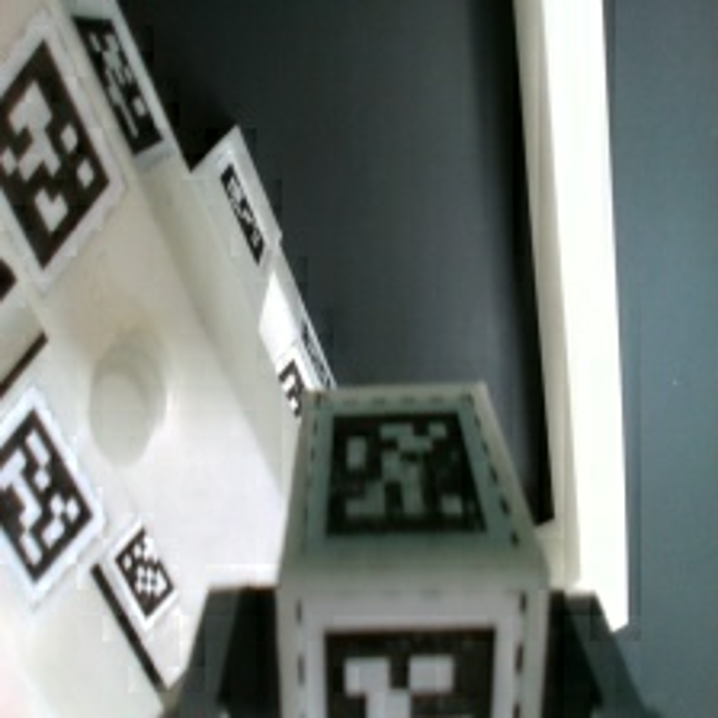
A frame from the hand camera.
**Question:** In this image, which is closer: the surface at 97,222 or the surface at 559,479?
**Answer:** the surface at 97,222

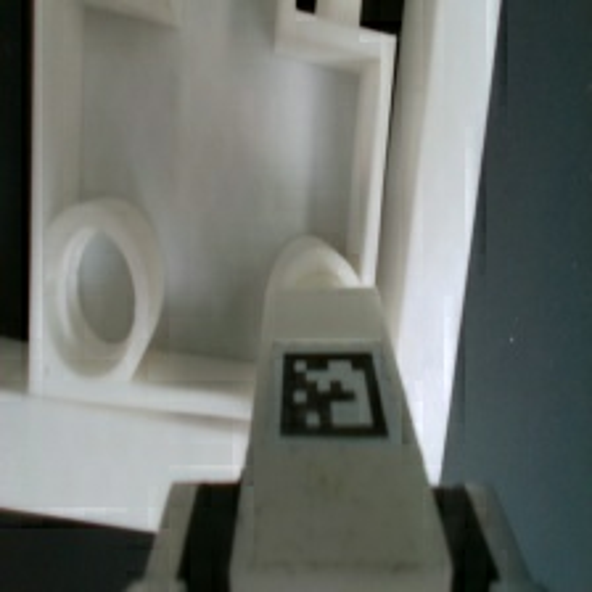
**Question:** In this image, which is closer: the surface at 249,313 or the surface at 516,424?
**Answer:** the surface at 249,313

